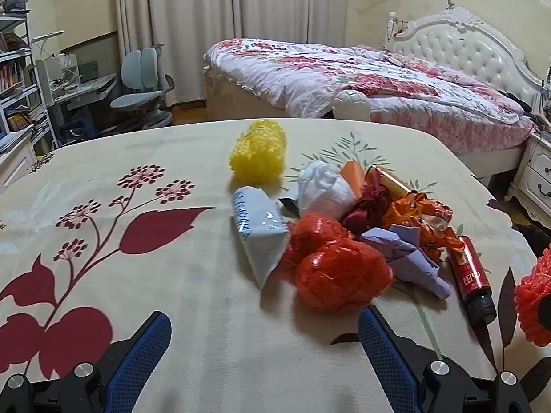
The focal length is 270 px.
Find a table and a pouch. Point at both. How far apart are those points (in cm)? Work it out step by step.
Table: pixel (193, 261), depth ≈ 19.2 cm
Pouch: pixel (260, 230), depth ≈ 17.8 cm
Difference across the image ≈ 5.3 cm
Depth difference = 19.2 - 17.8 = 1.4 cm
Straight-line distance = √(difference across the image² + depth difference²) = √(5.3² + 1.4²) = 5.5 cm
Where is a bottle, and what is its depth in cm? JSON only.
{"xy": [472, 275], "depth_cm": 14.8}
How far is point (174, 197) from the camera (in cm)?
25.3
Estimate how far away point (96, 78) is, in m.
2.00
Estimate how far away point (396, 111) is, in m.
0.64
